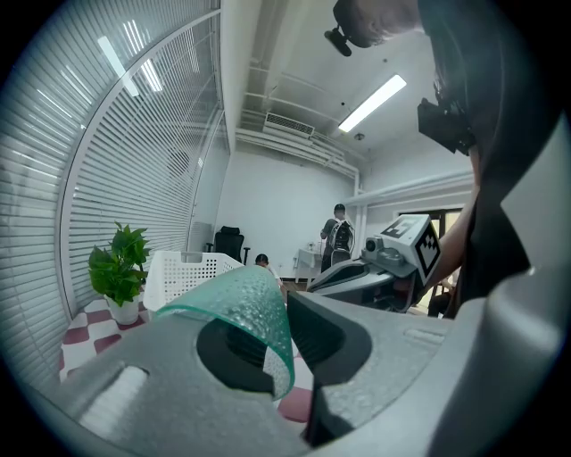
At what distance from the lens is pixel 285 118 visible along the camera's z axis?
1.913 m

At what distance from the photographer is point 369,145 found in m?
2.507

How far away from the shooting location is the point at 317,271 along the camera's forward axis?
9.957 ft

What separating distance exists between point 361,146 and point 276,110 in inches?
82.94

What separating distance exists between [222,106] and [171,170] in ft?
3.648

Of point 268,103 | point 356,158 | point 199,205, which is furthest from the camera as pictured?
point 356,158

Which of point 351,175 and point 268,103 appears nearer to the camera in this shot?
point 268,103

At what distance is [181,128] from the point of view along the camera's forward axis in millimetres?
667

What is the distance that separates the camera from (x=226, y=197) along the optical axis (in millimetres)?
2459

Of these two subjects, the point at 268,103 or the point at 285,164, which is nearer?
the point at 268,103

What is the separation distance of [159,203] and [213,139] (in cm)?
105.0

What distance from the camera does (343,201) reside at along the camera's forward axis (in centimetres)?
311.6

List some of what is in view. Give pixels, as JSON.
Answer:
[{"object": "cup", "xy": [244, 306]}]

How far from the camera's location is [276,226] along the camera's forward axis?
275.9 cm

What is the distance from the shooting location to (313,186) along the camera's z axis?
300.2 centimetres

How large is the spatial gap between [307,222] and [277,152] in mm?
1729

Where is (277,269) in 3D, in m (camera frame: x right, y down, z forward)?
(-0.096, 0.905, 2.782)

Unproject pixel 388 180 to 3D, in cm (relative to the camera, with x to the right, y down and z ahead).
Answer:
(224.7, -96.5, 231.2)
